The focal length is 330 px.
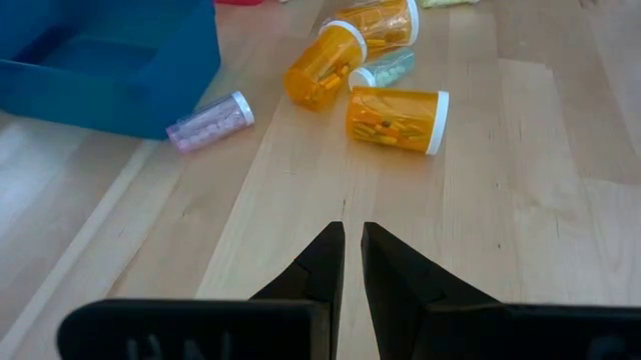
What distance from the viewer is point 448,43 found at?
1.069ft

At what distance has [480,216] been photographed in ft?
0.712

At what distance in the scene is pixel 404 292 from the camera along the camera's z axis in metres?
0.066

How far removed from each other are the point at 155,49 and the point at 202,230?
21.7cm

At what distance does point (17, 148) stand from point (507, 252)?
14.51 inches

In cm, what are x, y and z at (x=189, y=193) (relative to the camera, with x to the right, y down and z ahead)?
(-9.5, 0.7, 22.9)

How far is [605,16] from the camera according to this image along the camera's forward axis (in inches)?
13.78

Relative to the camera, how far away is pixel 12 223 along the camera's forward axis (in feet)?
0.711

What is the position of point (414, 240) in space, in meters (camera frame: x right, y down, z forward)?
(0.058, 0.037, 0.208)

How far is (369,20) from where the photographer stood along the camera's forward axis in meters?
0.291

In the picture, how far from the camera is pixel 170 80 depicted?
23.1cm

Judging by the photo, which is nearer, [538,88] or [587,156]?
[587,156]

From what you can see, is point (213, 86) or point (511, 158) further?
point (213, 86)

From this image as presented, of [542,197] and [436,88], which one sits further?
[436,88]

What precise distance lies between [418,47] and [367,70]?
92 millimetres

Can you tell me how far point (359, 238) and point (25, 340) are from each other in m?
0.195

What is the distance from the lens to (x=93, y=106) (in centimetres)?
23.1
